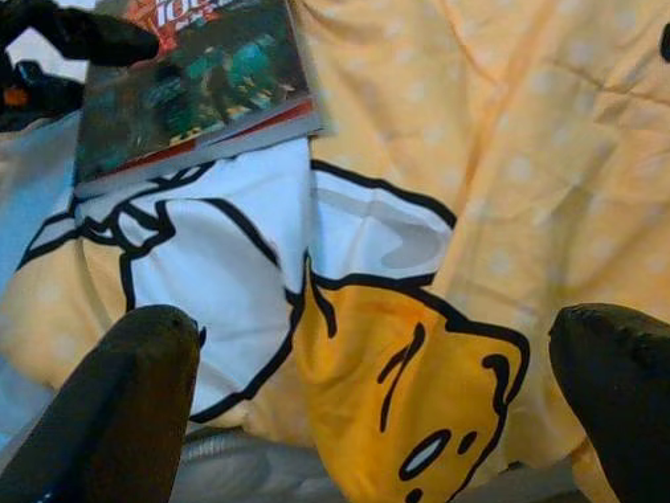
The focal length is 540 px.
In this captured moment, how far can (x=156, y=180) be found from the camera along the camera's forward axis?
289 millimetres

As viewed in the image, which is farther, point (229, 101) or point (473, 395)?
point (229, 101)

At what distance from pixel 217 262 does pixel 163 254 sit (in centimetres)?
2.8

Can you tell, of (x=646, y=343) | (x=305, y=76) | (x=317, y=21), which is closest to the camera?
(x=646, y=343)

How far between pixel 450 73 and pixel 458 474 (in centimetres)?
20.4

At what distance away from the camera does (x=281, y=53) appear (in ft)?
0.964

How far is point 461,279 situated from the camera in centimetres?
24.1

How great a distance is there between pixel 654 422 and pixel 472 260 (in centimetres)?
17.2

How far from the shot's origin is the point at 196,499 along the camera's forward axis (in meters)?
0.335

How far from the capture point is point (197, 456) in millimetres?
304

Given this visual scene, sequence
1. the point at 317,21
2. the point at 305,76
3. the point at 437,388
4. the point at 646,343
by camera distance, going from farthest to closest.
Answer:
the point at 317,21 > the point at 305,76 > the point at 437,388 > the point at 646,343

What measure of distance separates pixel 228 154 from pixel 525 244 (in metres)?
0.157

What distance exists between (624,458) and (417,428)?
167 mm

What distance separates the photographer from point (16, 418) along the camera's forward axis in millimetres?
267

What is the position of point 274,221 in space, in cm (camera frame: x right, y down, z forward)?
(-2.9, -1.4, 26.0)

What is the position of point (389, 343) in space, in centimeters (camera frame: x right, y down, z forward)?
(2.6, 4.3, 25.1)

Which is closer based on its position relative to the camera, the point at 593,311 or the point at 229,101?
the point at 593,311

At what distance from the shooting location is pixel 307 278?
25.5 cm

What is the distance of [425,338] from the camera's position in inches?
9.31

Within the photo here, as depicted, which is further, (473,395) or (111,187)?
(111,187)

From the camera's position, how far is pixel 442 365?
238 millimetres

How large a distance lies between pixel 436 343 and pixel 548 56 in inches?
5.85

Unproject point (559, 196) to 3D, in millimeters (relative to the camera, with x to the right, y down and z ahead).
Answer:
(104, -25, 250)
